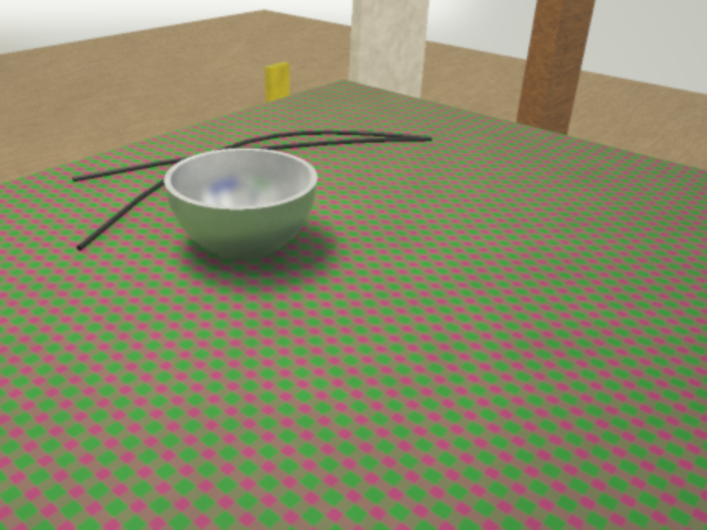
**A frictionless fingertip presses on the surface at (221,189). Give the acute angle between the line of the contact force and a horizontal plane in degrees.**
27 degrees

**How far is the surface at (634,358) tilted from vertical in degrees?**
90 degrees

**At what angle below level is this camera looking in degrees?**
31 degrees

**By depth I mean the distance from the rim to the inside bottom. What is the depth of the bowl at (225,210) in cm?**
6.0cm

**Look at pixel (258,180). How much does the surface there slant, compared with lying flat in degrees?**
70 degrees

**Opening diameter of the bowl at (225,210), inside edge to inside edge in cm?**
11.3cm

